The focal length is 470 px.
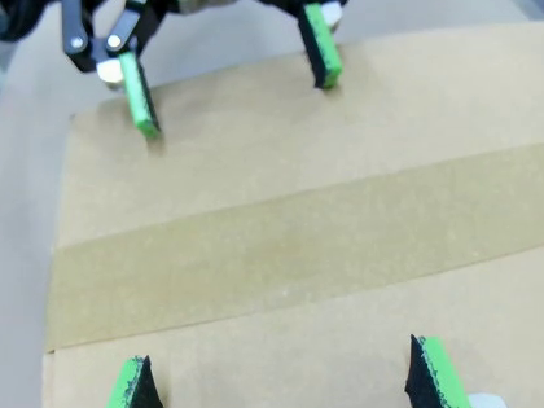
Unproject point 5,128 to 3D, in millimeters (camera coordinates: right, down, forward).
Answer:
(-275, -84, 434)

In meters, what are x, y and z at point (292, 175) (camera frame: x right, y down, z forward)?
(0.008, -0.012, 0.197)

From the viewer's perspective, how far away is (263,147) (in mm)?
208

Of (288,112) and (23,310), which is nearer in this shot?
(288,112)

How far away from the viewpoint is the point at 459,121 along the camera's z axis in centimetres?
20.3

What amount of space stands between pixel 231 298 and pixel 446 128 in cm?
12.0

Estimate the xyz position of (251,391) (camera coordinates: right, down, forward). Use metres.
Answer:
(-0.006, 0.061, 0.145)

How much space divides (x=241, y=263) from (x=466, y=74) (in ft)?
0.491

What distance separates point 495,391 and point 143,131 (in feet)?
0.580

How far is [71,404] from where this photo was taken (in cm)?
14.9

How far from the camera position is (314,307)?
0.161 meters

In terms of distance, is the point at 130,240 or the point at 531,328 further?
the point at 130,240

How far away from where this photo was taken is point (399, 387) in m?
0.139

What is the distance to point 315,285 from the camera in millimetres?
165

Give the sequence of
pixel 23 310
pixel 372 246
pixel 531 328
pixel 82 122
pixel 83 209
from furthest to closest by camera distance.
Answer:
pixel 23 310 → pixel 82 122 → pixel 83 209 → pixel 372 246 → pixel 531 328

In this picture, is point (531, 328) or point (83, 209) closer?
point (531, 328)

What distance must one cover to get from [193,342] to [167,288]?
0.025 meters

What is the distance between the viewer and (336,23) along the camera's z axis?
0.768 feet

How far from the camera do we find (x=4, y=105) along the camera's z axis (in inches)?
18.07

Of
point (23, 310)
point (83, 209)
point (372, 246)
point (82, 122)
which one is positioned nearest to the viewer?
point (372, 246)

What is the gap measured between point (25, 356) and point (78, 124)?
16.6cm

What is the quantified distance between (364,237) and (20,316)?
26.2cm

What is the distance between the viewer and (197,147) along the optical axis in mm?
215
